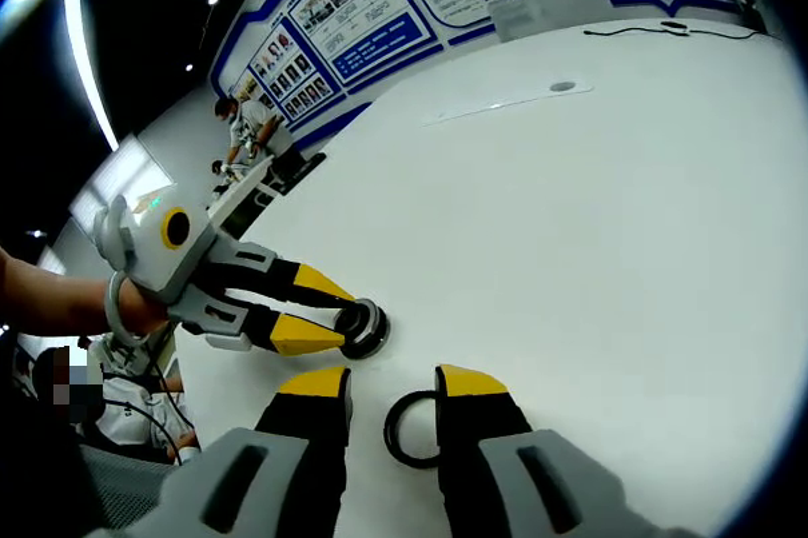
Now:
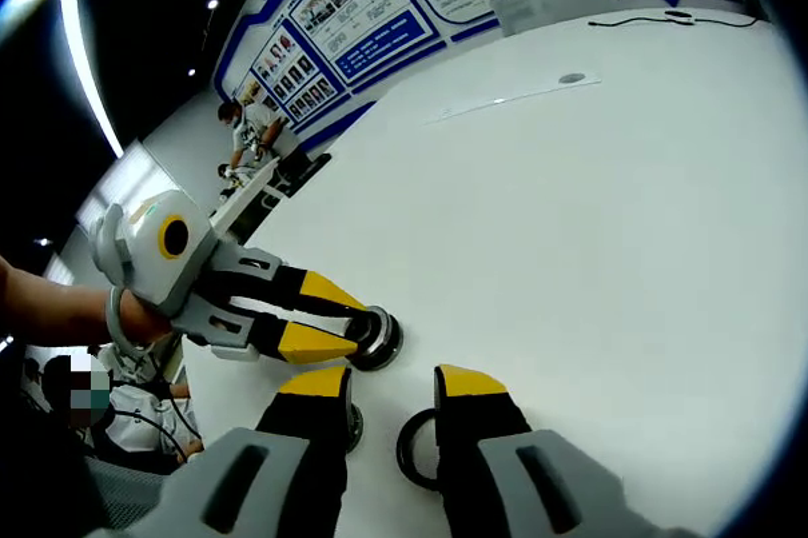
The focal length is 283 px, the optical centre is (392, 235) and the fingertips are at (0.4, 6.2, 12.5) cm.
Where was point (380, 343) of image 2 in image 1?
[368, 333]
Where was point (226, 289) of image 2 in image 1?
[222, 280]
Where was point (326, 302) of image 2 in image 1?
[318, 293]
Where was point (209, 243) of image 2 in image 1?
[208, 236]
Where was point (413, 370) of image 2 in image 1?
[400, 358]
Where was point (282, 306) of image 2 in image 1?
[275, 297]
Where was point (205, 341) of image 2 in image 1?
[200, 329]
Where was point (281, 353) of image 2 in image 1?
[273, 342]
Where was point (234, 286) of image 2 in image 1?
[230, 278]
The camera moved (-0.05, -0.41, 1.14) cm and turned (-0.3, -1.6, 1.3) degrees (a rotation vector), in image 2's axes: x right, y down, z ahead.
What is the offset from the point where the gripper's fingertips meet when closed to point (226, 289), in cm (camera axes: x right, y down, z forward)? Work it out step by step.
Match in image 1: (222, 280)
Lens distortion: too large to triangulate
Estimated depth ≈ 18.6 cm
Right of the camera ≈ -12.6 cm
Down from the camera ≈ 4.1 cm
From the fingertips = (right, down, depth) - fingertips = (-12.6, 4.1, 18.6) - (0.4, 6.2, 12.5) = (-13.0, -2.1, 6.1) cm
Between the fingers? no
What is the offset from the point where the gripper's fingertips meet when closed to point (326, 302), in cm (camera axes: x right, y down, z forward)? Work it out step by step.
Match in image 1: (318, 293)
Lens distortion: small
Corrected for the turn = (318, 293) rotated by (0.3, 1.6, -1.3) degrees = (328, 293)
Shift in y = 293 - 302 = -9 px, too small to triangulate
Estimated depth ≈ 17.7 cm
Right of the camera ≈ -4.3 cm
Down from the camera ≈ 4.3 cm
From the fingertips = (right, down, depth) - fingertips = (-4.3, 4.3, 17.7) - (0.4, 6.2, 12.5) = (-4.7, -1.9, 5.2) cm
Between the fingers? no
